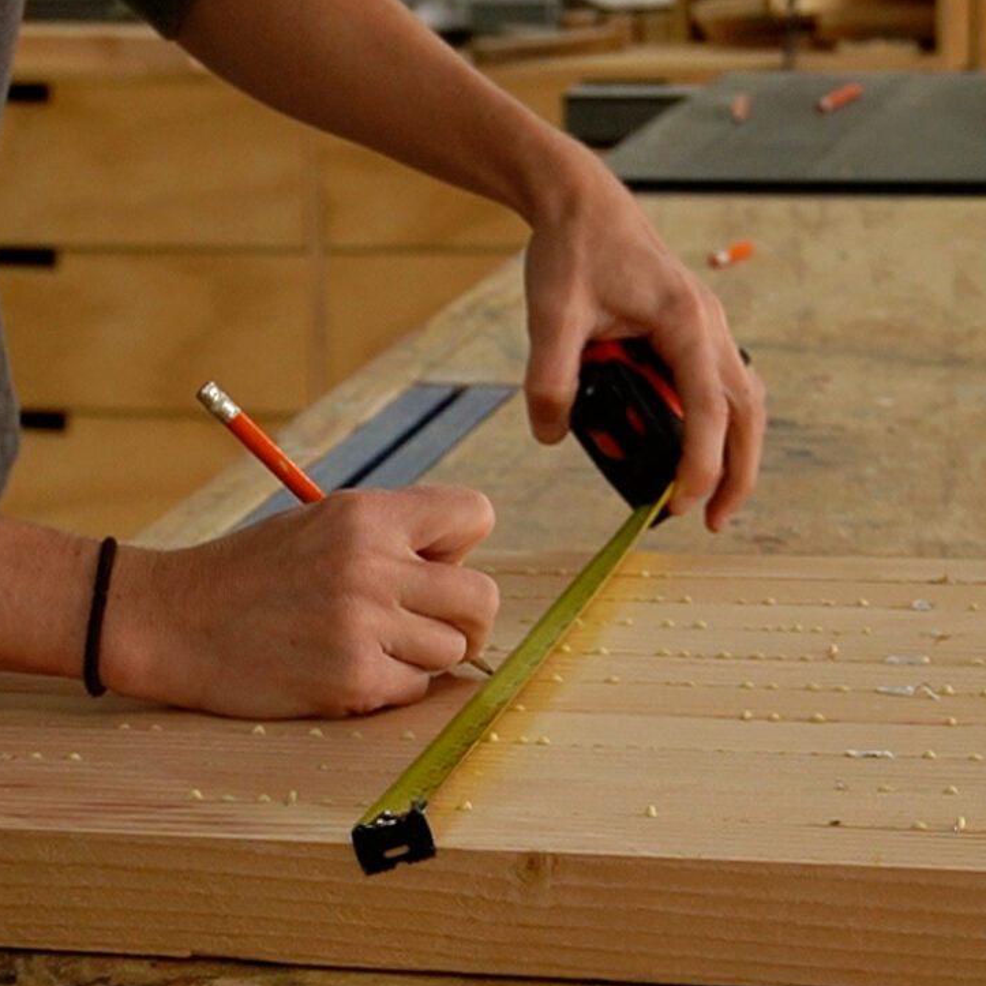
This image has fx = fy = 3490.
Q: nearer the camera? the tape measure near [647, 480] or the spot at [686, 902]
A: spot at [686, 902]
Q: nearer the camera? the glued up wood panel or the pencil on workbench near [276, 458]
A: glued up wood panel
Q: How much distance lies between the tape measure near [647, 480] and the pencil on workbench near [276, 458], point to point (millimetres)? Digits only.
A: 169
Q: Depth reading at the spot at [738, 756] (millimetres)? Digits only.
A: 1072
